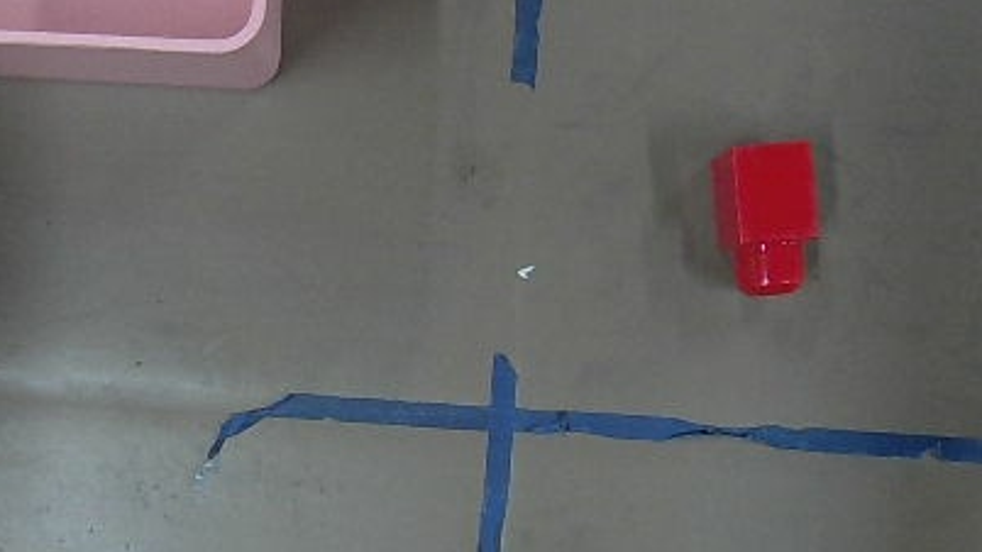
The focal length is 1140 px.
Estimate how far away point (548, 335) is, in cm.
46.0
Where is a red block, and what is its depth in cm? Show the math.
Position in the image: (768, 211)
Edges: (762, 142), (772, 293)
Size in pixels = √((772 - 762)² + (293 - 142)²) = 151 px
Real size ≈ 5.8 cm
Depth = focal length × real size / size in pixels = 1140 × 5.8 / 151 = 43.8 cm
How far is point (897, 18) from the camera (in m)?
0.458
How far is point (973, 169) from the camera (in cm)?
46.2
